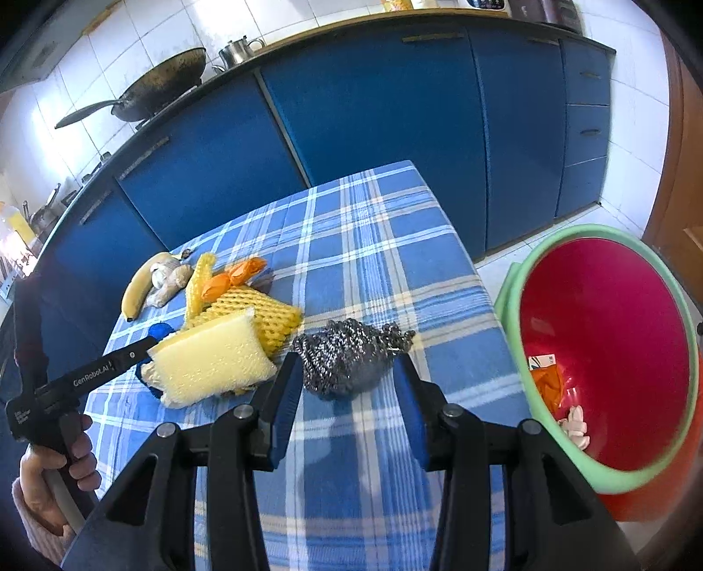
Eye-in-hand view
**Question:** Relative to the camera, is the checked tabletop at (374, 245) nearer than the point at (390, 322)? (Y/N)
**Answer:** N

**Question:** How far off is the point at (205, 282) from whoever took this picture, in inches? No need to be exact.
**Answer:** 9

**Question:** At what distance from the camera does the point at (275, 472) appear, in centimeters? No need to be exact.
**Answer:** 14

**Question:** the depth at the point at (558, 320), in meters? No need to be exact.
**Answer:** 0.29

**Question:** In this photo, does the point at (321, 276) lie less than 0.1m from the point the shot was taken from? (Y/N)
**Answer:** N

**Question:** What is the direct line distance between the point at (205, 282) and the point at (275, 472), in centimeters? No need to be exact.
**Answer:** 19

